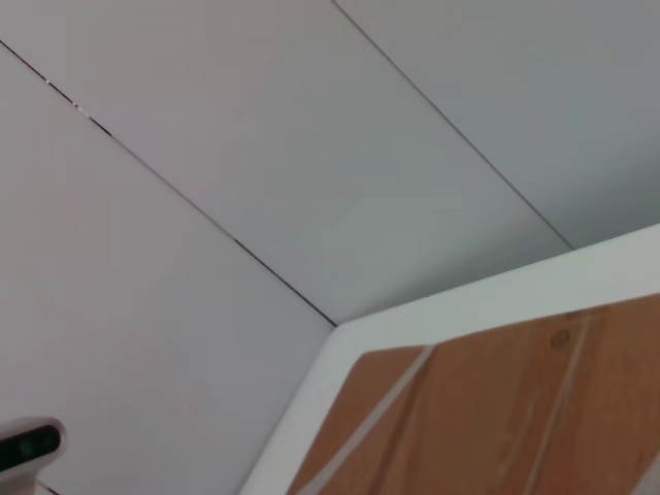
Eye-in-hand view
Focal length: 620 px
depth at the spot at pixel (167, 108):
0.700 m
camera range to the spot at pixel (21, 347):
0.692 m
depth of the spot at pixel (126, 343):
0.740 m
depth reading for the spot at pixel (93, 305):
0.724 m
